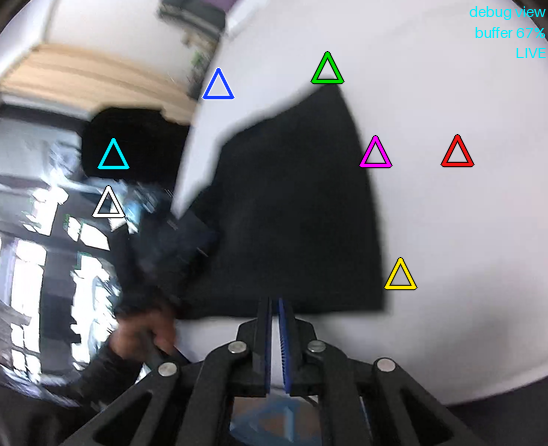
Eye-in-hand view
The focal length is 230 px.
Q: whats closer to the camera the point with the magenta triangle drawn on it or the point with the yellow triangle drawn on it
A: the point with the yellow triangle drawn on it
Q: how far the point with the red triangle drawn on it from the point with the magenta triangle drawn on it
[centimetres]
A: approx. 7.5 centimetres
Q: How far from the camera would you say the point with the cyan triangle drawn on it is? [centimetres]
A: approx. 119.8 centimetres
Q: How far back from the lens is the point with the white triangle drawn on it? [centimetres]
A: approx. 221.9 centimetres
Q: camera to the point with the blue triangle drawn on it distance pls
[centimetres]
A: approx. 71.4 centimetres
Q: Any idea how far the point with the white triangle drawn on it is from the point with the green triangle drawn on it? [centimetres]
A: approx. 280.2 centimetres
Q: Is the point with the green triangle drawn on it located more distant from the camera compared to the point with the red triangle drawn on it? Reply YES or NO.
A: YES
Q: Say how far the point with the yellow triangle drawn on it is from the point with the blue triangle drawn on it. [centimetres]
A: approx. 84.0 centimetres
